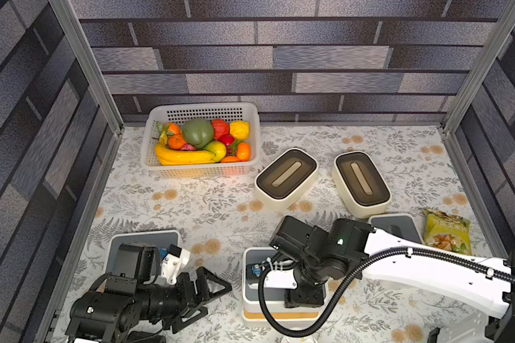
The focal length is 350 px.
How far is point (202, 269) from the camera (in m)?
0.641
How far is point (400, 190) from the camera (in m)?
1.067
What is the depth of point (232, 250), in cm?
93.9
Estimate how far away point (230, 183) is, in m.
1.081
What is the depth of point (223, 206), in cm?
102.6
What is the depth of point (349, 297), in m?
0.861
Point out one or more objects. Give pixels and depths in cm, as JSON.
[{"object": "orange toy fruit", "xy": [243, 150], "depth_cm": 108.5}, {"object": "yellow toy banana", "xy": [166, 157], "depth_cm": 102.0}, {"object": "yellow-green toy lemon", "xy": [217, 147], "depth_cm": 106.1}, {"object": "white plastic fruit basket", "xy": [181, 139], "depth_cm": 109.7}]
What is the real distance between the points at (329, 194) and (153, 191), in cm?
53.6
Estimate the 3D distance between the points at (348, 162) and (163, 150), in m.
0.554
